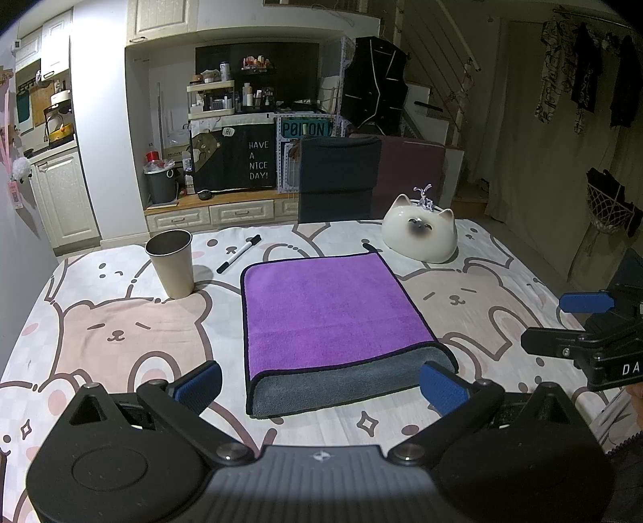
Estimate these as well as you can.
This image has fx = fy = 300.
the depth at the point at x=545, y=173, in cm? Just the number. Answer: 204.0
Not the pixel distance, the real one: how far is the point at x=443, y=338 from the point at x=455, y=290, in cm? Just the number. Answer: 14.5
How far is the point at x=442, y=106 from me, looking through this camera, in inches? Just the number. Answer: 74.9
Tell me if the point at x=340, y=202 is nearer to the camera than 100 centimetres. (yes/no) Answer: no
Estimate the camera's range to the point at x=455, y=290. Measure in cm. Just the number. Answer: 56.3
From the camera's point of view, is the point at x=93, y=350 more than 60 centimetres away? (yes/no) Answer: no
